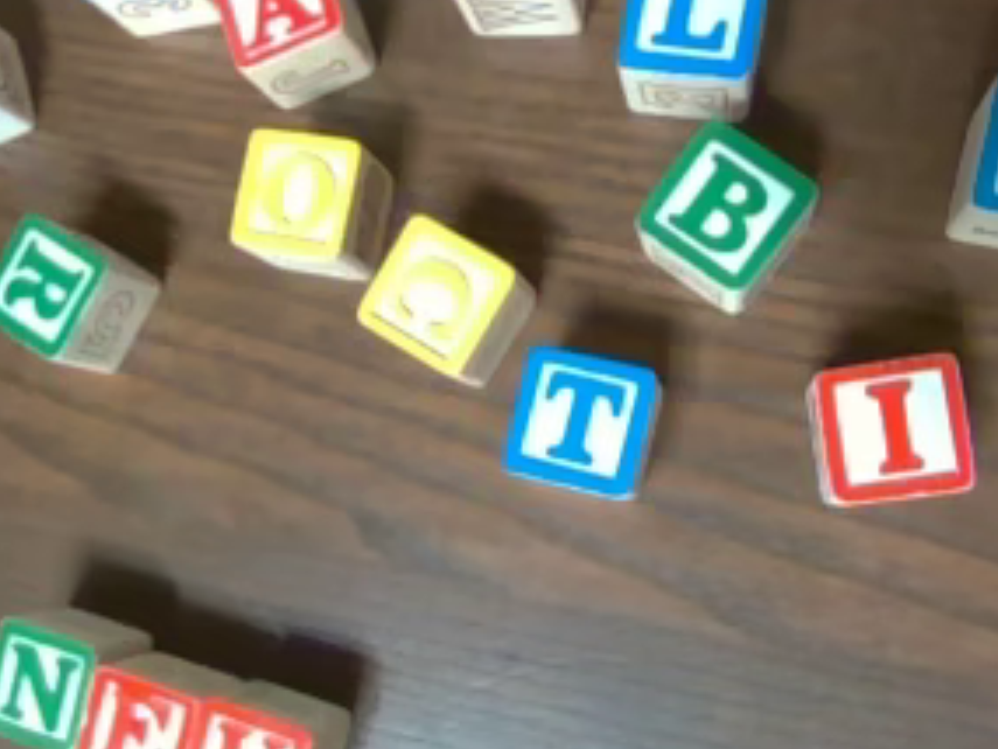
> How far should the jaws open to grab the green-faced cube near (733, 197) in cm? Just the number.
3.1
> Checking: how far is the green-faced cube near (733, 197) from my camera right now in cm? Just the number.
25.3
